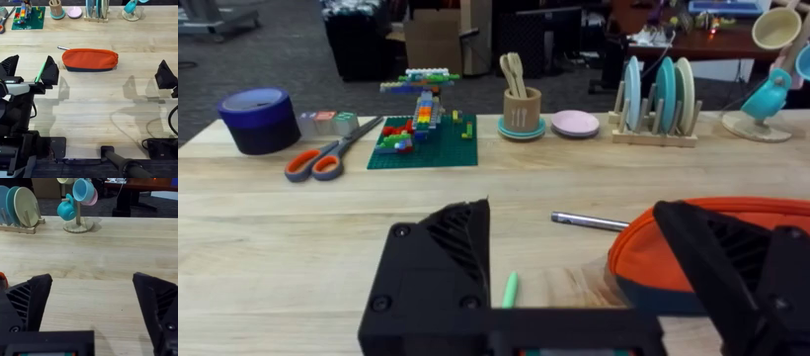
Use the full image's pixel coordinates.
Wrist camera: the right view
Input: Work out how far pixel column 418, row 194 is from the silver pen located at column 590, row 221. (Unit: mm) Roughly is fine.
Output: 220
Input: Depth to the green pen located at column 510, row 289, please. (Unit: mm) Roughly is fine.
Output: 343
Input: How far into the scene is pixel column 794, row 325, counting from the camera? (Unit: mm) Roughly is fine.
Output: 97
